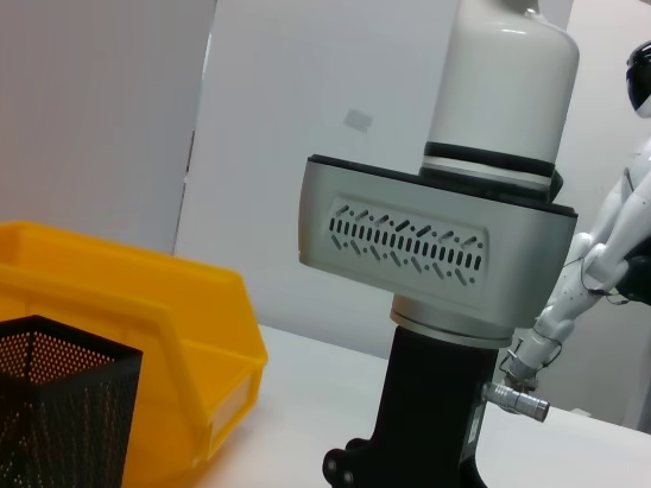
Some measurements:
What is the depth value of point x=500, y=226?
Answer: Approximately 10.2 in
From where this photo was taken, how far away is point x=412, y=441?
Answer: Approximately 12.0 in
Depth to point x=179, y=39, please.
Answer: Approximately 31.8 in
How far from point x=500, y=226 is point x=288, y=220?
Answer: Approximately 24.9 in
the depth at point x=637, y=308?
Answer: Approximately 97.4 in
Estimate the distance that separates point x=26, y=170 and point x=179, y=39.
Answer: Approximately 10.6 in
